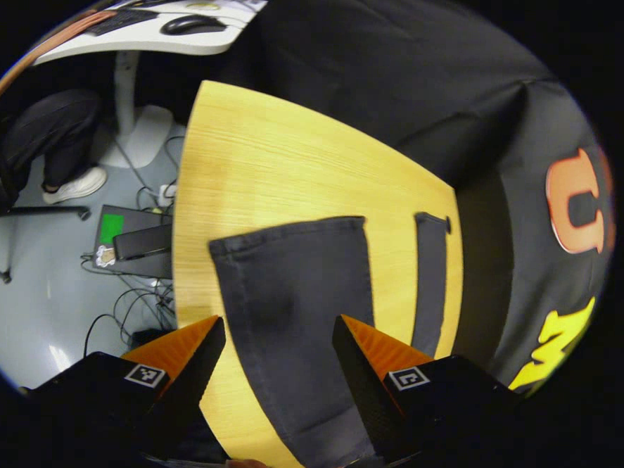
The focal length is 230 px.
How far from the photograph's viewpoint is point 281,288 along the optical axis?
20.5 cm

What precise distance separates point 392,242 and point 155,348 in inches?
13.40

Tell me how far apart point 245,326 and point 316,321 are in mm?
81

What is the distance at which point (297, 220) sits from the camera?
233 millimetres

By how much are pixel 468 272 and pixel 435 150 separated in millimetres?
496

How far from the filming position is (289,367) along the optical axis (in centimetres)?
19.4

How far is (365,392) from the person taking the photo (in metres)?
0.076

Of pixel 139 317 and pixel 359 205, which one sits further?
pixel 139 317

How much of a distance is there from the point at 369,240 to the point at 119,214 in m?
0.507

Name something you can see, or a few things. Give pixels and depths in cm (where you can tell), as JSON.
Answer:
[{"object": "light wooden table", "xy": [274, 152], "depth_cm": 22.8}, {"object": "laptop", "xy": [130, 233], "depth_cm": 35.1}, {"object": "white desk", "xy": [155, 36]}]

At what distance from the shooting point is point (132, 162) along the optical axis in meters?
0.596

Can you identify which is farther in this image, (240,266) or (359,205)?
(359,205)

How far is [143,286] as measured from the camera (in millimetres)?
577

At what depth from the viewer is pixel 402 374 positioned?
68mm

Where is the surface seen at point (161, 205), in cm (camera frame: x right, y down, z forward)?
(-51.9, -11.6, 65.1)

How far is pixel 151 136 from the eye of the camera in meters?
0.642

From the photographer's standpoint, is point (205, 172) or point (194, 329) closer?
point (194, 329)

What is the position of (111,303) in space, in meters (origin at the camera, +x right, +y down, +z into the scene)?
(-0.656, 0.270, 0.491)
